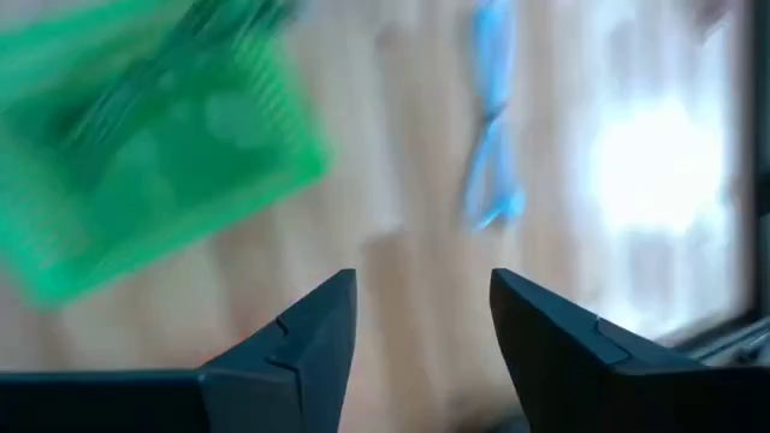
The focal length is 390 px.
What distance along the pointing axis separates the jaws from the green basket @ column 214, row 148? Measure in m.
0.152
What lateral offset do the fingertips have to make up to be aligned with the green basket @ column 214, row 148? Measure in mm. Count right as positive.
-125
